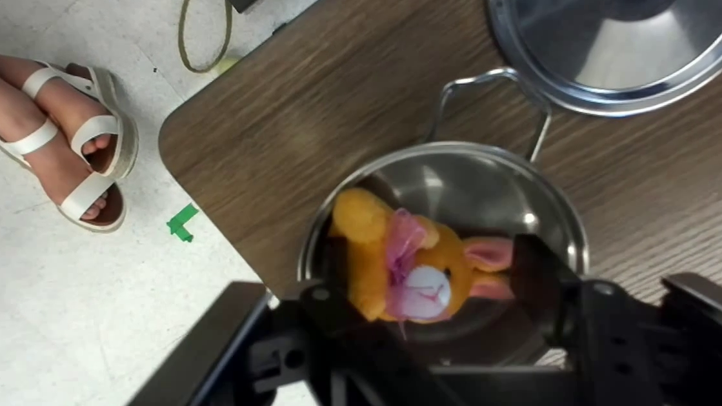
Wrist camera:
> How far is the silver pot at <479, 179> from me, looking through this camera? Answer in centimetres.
Roughly 16.3 centimetres from the viewpoint.
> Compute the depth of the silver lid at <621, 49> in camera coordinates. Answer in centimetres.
The silver lid at <621, 49> sits about 15.5 centimetres away.
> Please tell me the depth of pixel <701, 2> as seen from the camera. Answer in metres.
It's roughly 0.150 metres from the lens.
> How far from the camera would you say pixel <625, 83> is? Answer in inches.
Its depth is about 6.3 inches.
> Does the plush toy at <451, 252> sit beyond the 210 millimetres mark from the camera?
no
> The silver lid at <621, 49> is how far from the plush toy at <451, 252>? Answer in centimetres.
The distance is about 8.6 centimetres.
